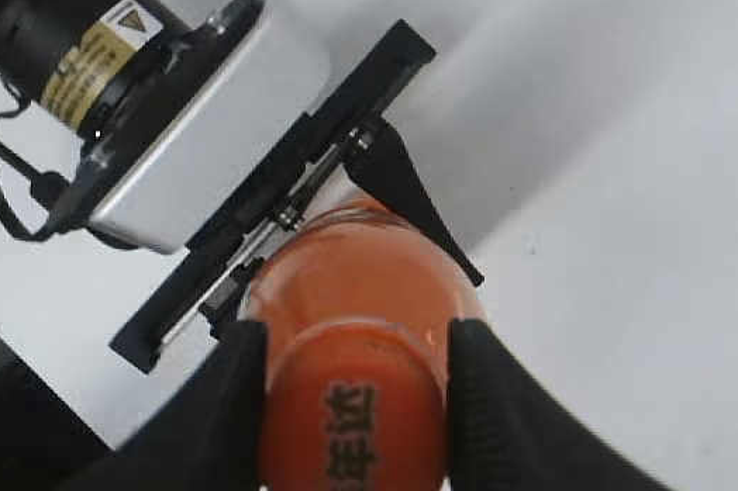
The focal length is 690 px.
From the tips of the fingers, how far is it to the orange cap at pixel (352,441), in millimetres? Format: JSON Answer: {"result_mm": 18}
